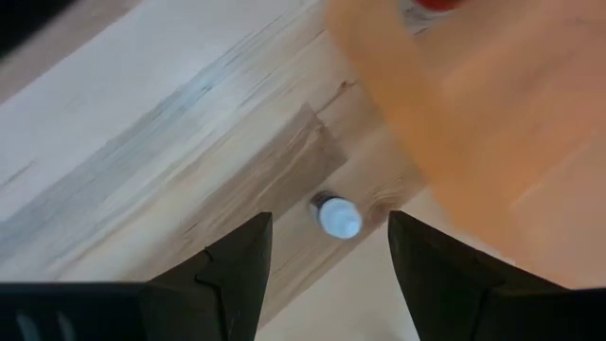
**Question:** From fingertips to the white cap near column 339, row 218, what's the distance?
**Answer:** 1 in

